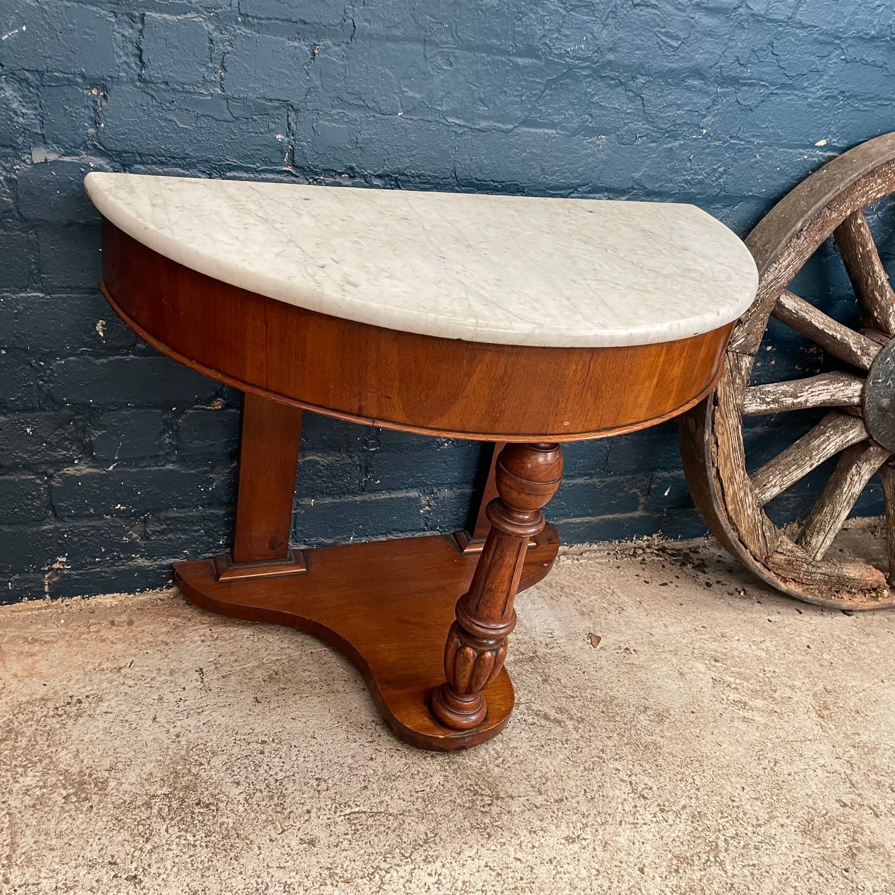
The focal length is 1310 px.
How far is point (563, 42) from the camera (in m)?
1.914
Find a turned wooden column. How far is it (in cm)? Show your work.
Pixel: (496, 583)
Endpoints: (453, 728), (539, 443)
Size in the image = √((539 − 453)² + (728 − 443)²) = 298 px
Real size ≈ 41.1 cm
Distance from the camera = focal length × real size ÷ size in the image = 1310 × 41.1 ÷ 298 = 180.7 cm
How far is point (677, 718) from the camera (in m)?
2.093
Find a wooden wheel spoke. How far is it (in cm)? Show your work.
Pixel: (804, 394)
Endpoints: (743, 402), (863, 386)
Size in the image = √((863 − 743)² + (402 − 386)²) = 121 px
Real size ≈ 21.1 cm
Distance from the camera = focal length × real size ÷ size in the image = 1310 × 21.1 ÷ 121 = 228.4 cm
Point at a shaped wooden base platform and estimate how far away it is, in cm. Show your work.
Pixel: (378, 619)
Endpoints: (174, 565), (505, 671)
Size in the image = √((505 − 174)² + (671 − 565)²) = 348 px
Real size ≈ 56.4 cm
Distance from the camera = focal length × real size ÷ size in the image = 1310 × 56.4 ÷ 348 = 212.3 cm
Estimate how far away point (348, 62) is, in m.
1.832
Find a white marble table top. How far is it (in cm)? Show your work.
Pixel: (451, 257)
Endpoints: (91, 199), (752, 290)
Size in the image = √((752 − 91)² + (290 − 199)²) = 667 px
Real size ≈ 82.4 cm
Distance from the camera = focal length × real size ÷ size in the image = 1310 × 82.4 ÷ 667 = 161.8 cm
